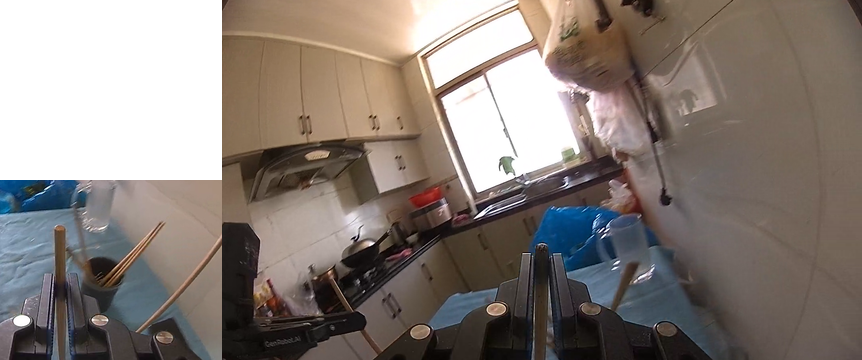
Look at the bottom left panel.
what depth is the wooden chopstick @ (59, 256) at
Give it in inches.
4.3 inches

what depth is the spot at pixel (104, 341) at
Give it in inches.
3.2 inches

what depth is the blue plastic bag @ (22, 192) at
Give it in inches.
32.8 inches

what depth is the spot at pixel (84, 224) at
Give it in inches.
25.8 inches

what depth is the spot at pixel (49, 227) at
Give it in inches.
24.0 inches

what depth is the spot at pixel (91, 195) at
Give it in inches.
22.6 inches

